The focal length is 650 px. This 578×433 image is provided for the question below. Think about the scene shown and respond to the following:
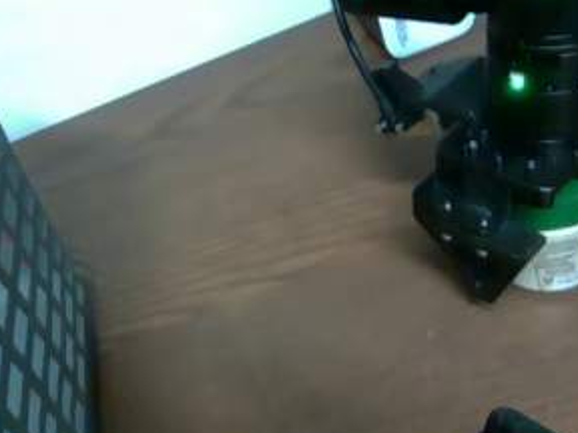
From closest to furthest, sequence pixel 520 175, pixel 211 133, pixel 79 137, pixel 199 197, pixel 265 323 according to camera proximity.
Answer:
1. pixel 520 175
2. pixel 265 323
3. pixel 199 197
4. pixel 211 133
5. pixel 79 137

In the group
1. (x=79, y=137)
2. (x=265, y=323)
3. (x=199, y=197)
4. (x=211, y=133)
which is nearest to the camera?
(x=265, y=323)

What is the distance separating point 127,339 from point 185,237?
0.103 m

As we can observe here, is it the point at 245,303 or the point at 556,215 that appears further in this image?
the point at 245,303

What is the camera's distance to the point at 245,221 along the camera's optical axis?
20.98 inches

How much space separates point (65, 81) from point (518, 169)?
520mm

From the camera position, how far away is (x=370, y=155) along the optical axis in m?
0.552

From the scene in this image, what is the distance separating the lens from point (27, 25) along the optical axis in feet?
2.121

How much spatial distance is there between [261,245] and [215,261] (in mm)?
38

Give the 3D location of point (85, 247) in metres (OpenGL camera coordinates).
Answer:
(-0.181, -0.028, -0.557)

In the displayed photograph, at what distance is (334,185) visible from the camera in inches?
21.15

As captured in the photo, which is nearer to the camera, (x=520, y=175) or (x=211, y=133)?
(x=520, y=175)

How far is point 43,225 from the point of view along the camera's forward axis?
0.404 meters

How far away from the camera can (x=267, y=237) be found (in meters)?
0.515

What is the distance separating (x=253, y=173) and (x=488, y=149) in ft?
0.833

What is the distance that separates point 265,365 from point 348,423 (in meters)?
0.068

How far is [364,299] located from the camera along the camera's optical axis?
17.89 inches

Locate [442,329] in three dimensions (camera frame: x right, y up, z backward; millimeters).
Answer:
(94, -71, -427)

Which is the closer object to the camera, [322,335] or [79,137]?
[322,335]

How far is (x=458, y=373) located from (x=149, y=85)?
0.476 m

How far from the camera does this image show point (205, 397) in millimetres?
427

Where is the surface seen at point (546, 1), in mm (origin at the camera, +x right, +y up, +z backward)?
(108, 92, -295)

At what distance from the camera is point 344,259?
48.2cm
